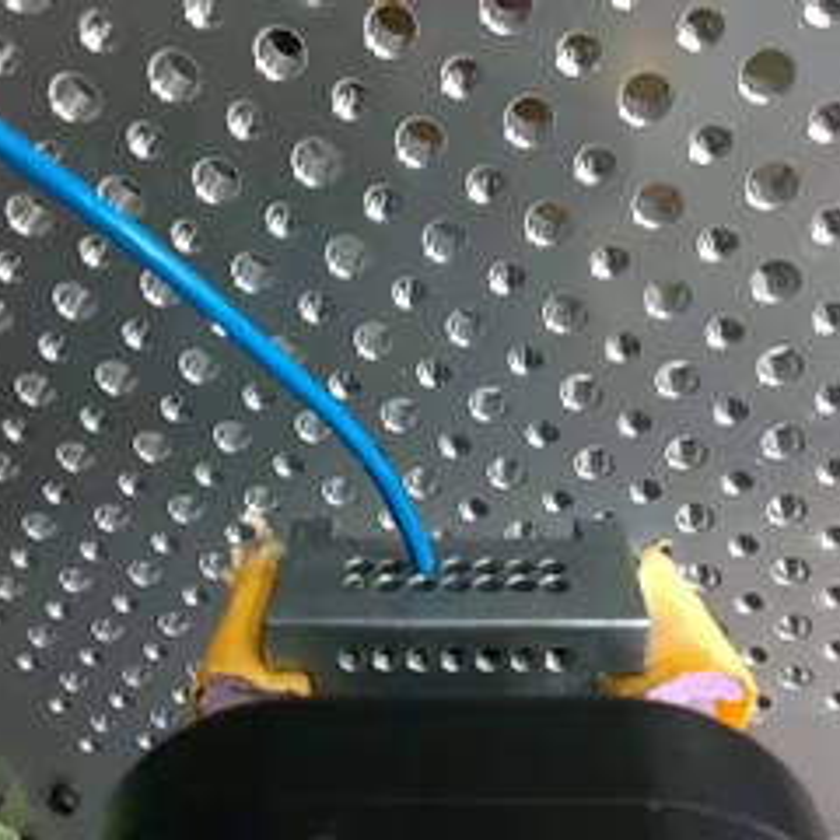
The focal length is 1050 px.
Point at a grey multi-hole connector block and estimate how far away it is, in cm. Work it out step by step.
Location: (523, 621)
Edge pixels: (271, 607), (642, 607)
Apparent span = 642 − 271 = 371 px
Physical span ≈ 4.0 cm
Depth = focal length × physical span ÷ apparent span = 1050 × 4.0 ÷ 371 = 11.3 cm
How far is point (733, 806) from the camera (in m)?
0.077
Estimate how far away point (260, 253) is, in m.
0.209
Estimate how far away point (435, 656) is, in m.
0.114
